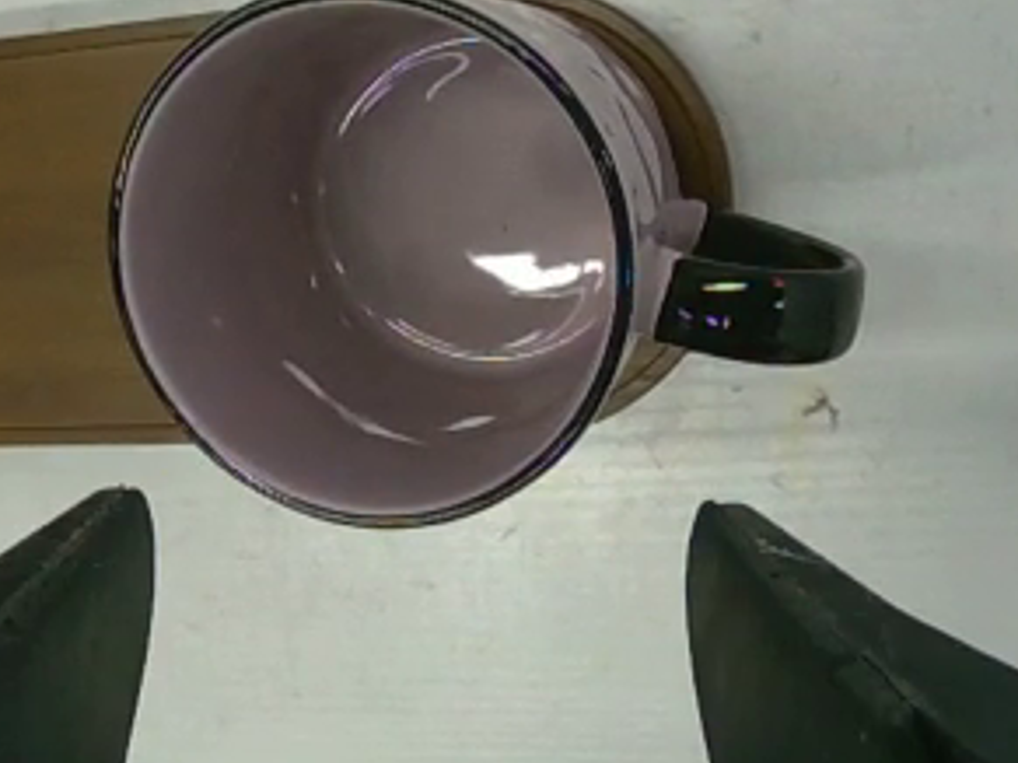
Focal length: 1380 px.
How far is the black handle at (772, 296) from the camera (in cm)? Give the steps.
Actual size ≈ 3.1 cm
Edge pixels: (674, 272), (857, 318)
Size in pixels = √((857 − 674)² + (318 − 272)²) = 189 px
Distance from the camera = focal length × actual size ÷ size in pixels = 1380 × 3.1 ÷ 189 = 22.6 cm
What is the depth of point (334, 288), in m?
0.290
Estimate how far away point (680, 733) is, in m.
0.345
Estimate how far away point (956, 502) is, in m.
0.314
